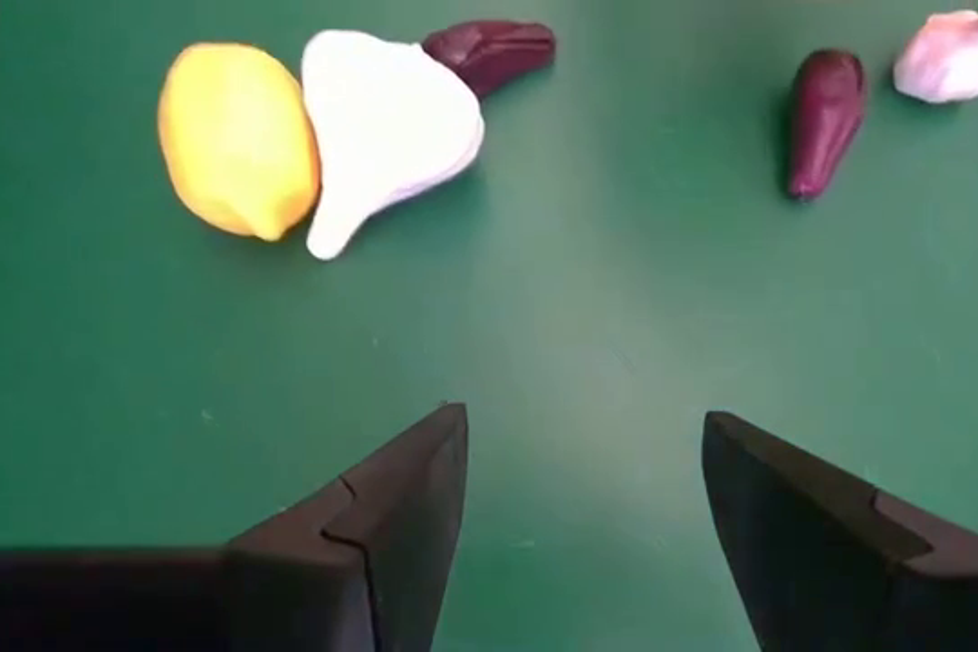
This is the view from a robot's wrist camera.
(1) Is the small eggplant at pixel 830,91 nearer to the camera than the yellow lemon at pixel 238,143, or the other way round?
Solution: The yellow lemon.
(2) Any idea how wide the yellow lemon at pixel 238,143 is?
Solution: 4.6 centimetres.
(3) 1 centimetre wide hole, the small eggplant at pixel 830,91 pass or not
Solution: No.
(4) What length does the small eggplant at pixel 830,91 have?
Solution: 5.1 centimetres.
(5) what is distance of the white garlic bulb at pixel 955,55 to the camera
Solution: 21.3 centimetres.
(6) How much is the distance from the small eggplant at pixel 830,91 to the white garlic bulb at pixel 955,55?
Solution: 5.0 centimetres.
